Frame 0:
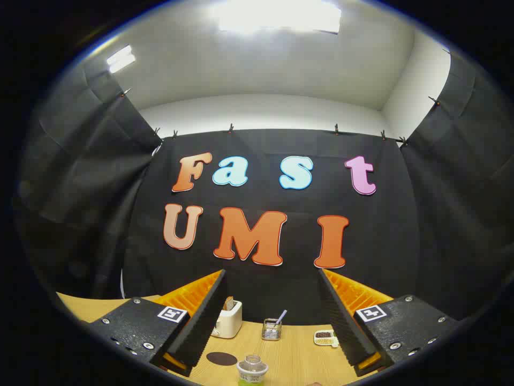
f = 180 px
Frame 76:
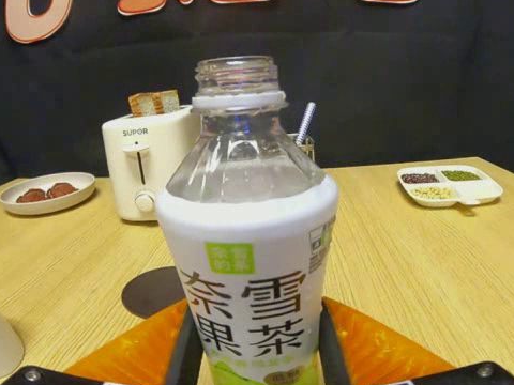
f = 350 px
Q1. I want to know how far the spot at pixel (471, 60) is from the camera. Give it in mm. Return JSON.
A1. {"result_mm": 549}

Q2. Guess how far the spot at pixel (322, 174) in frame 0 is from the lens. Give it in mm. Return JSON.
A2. {"result_mm": 839}

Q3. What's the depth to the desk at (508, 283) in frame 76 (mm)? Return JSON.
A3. {"result_mm": 240}

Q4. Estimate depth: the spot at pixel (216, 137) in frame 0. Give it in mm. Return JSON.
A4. {"result_mm": 1110}

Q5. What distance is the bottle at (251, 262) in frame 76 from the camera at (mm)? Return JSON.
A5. {"result_mm": 91}

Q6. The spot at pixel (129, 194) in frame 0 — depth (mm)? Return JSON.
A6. {"result_mm": 966}

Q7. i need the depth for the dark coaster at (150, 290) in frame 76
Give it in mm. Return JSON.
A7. {"result_mm": 285}

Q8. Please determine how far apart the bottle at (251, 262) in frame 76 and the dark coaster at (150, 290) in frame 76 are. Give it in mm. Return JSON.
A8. {"result_mm": 228}

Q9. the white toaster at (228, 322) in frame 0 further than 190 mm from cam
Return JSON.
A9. {"result": true}

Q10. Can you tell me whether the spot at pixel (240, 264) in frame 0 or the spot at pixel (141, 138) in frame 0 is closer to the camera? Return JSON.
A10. {"result": "spot at pixel (240, 264) in frame 0"}

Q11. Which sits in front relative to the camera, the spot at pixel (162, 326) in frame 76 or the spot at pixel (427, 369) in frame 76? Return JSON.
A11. {"result": "spot at pixel (427, 369) in frame 76"}

